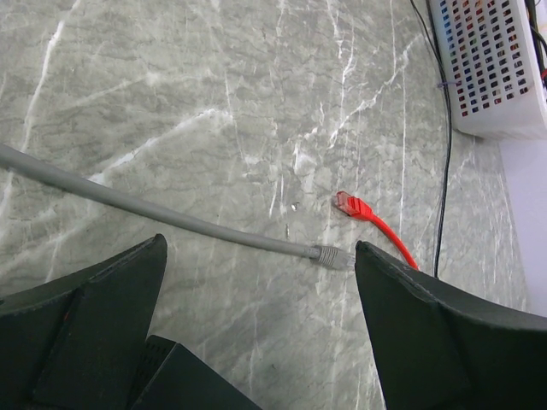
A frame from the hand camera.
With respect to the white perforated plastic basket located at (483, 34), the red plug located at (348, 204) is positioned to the left in the frame.
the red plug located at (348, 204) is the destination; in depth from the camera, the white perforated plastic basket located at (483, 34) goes closer
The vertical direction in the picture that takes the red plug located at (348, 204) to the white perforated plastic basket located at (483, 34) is up.
